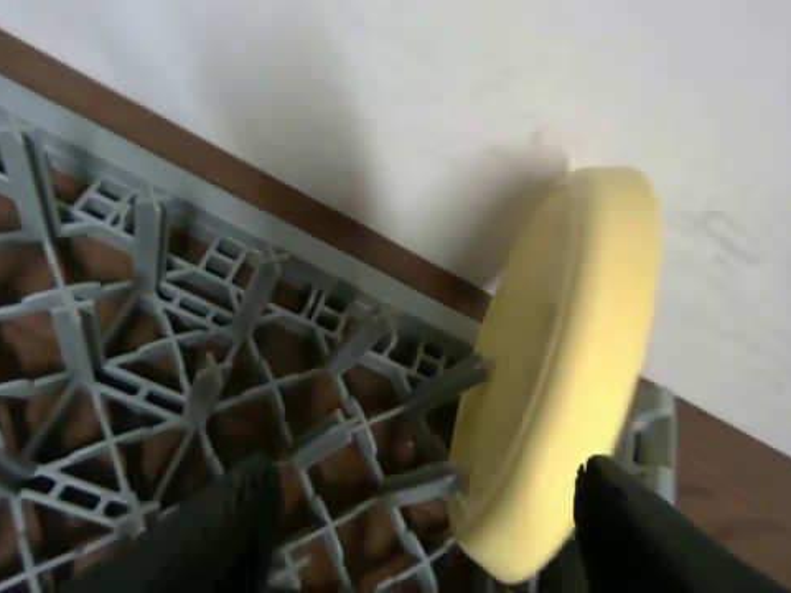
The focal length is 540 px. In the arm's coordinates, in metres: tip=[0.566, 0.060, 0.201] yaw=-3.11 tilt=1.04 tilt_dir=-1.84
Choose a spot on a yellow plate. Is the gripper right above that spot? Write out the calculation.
Yellow plate: pixel (566, 330)
Going straight down, the gripper lands at: (229, 550)
Offset right in the picture ≈ 0.068 m
Offset up in the picture ≈ 0.058 m
Picture right, in the arm's axes = (cos(yaw), sin(yaw)) = (cos(-3.11), sin(-3.11)) = (-1.000, -0.032)
Picture up, in the arm's axes = (-sin(yaw), cos(yaw)) = (0.032, -1.000)
Move = offset right × picture right + offset up × picture up = 0.068 × (-1.000, -0.032) + 0.058 × (0.032, -1.000) = (-0.066, -0.060) m
Goal = tip + move = (0.566, 0.060) + (-0.066, -0.060) = (0.500, 0.000) m
Length of the move = √((-0.066)² + (-0.060)²) = 0.089 m
Lined up (within 0.02 m)? 0.089 ≥ 0.02, so no
